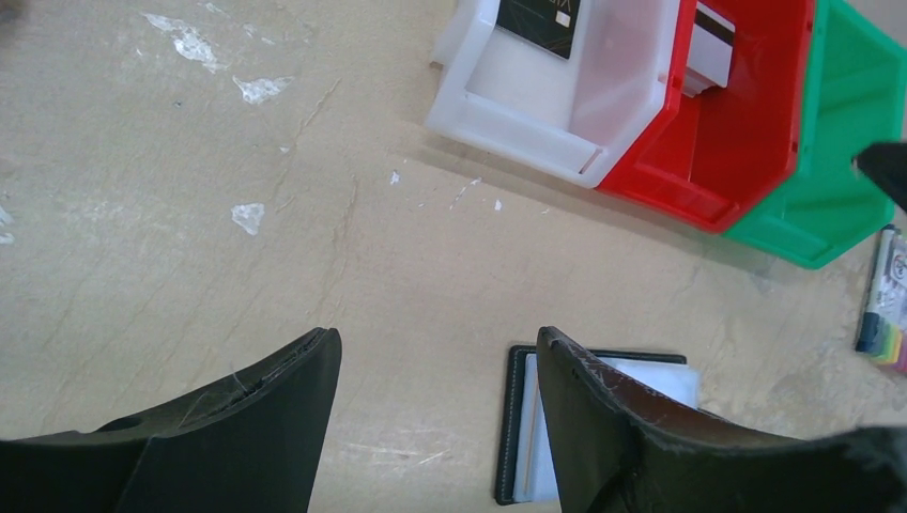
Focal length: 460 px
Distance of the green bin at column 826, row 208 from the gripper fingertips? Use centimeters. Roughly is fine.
40 cm
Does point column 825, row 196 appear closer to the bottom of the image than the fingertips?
No
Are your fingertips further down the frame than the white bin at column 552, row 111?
Yes
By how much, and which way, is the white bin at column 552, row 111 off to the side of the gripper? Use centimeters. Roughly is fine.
Right by 7 cm
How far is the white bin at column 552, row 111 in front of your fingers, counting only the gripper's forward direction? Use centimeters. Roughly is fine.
21 cm
